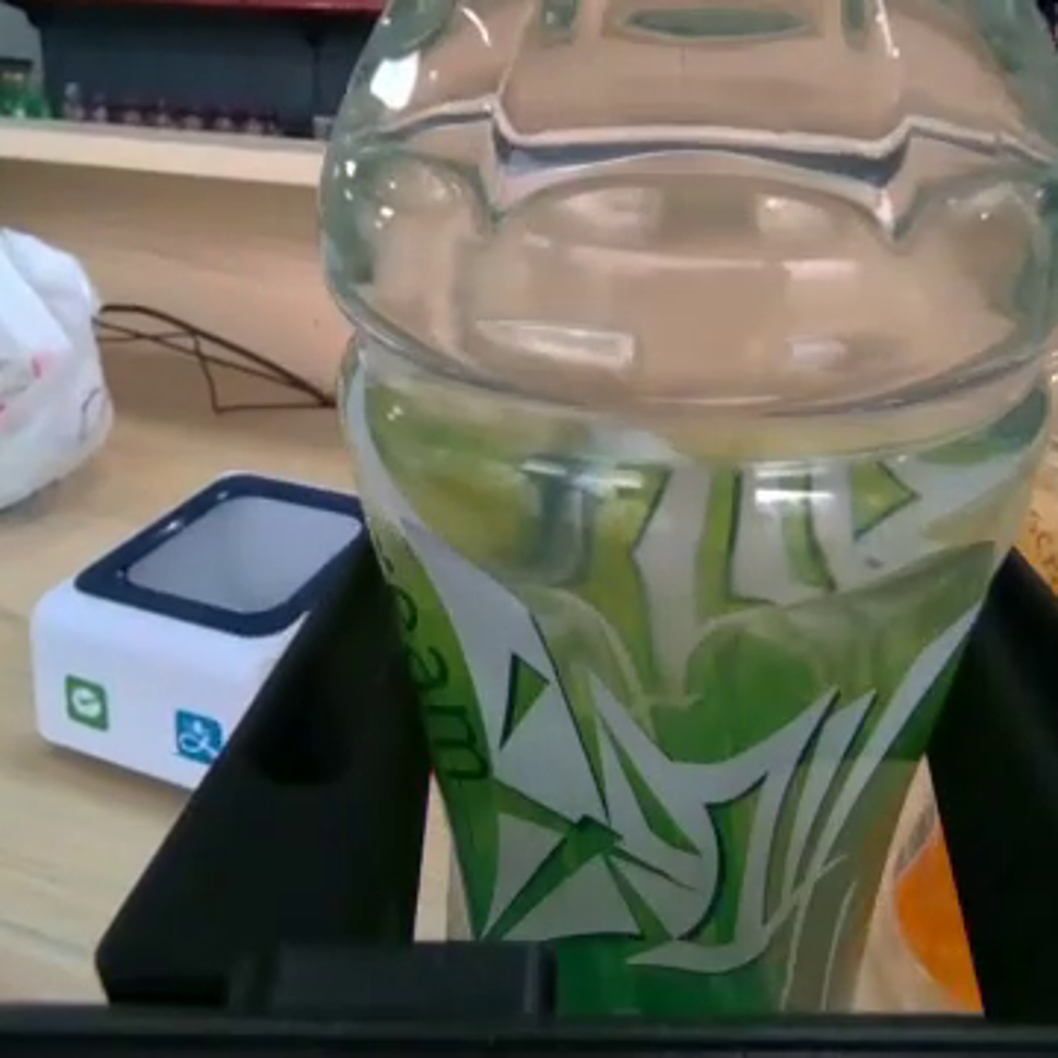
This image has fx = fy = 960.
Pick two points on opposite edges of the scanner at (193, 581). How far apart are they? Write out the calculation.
True size ~ 12.5 cm
Edges: (79, 752), (264, 476)
Size in the image = sqrt((264 - 79)**2 + (752 - 476)**2) = 332 px
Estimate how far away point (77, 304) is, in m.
0.56
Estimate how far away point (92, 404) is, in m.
0.53
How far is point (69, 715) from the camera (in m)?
0.33
